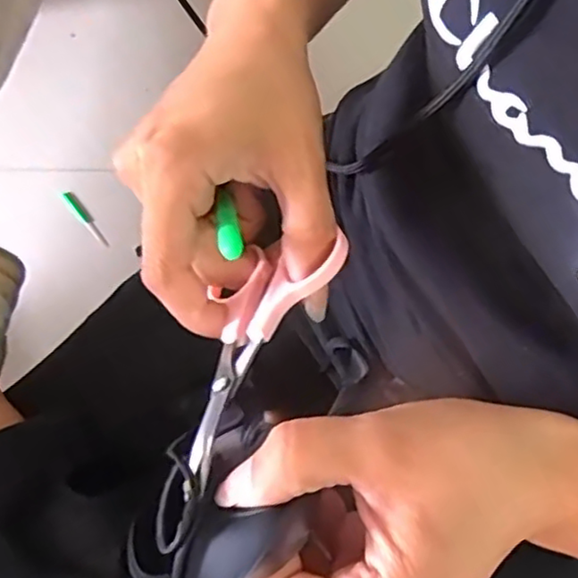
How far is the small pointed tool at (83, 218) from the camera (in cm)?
105.1
